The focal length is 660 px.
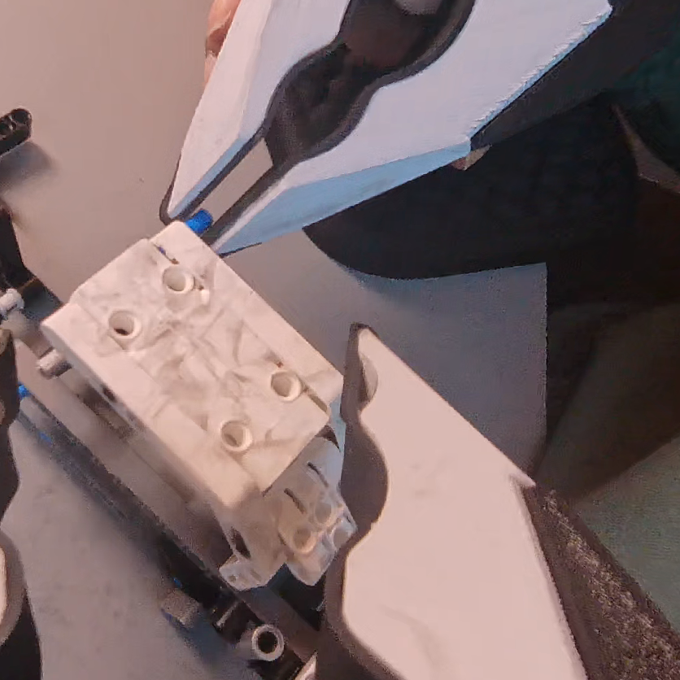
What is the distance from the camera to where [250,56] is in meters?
0.142

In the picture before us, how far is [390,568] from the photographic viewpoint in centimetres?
8.1

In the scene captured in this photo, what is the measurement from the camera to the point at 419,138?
0.156 meters

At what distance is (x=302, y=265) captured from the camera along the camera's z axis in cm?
26.3

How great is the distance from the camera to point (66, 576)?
7.06 inches

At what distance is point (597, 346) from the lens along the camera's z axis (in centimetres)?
31.4

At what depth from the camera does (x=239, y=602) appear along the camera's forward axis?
0.184 meters

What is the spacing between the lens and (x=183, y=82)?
0.267 meters

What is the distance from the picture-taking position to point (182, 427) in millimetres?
125
